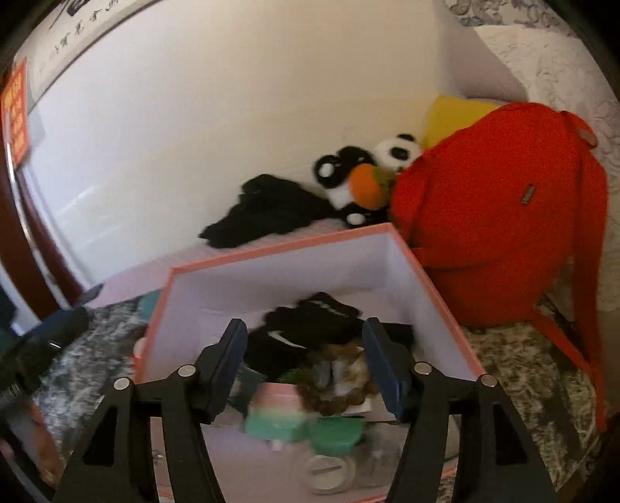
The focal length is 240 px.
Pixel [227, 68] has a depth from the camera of 45.3 cm.
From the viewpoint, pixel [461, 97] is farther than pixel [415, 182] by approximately 17.0 cm.
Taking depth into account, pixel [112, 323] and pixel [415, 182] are 75.5 cm apart.
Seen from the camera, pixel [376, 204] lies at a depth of 49.4 cm.
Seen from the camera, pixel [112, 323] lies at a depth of 45.8 cm.
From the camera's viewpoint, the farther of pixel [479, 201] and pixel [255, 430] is pixel [479, 201].
